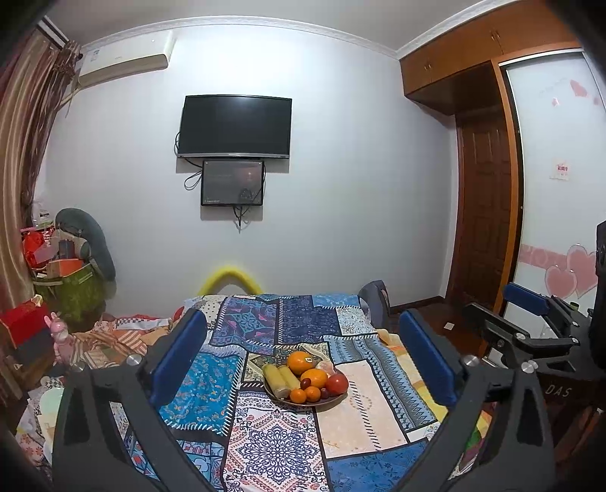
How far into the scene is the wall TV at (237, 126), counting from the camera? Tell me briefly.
1.33 metres from the camera.

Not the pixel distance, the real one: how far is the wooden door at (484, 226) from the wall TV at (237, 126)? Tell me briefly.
Close to 2.22 metres.

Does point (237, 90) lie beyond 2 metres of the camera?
no

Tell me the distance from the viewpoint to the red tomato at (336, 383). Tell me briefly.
Roughly 0.43 metres from the viewpoint.

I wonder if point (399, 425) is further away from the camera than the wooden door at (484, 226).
no

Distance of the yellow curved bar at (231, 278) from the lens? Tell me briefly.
Depth: 1.54 metres.

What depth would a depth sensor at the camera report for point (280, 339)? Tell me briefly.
0.69 metres or so.

